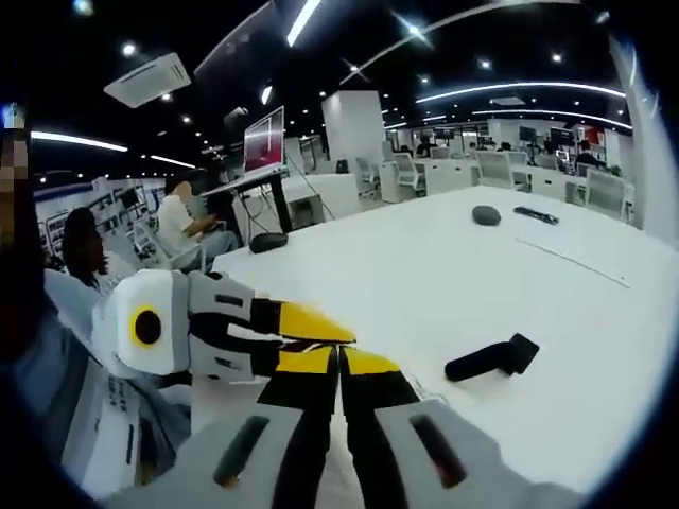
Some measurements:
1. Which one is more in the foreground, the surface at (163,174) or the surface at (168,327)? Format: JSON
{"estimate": "surface at (168,327)"}
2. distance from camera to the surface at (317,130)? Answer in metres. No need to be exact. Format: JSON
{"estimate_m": 4.9}
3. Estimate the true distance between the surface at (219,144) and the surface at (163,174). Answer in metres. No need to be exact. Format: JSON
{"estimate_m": 1.8}
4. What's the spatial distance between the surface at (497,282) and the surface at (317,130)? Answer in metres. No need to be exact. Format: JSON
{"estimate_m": 5.6}
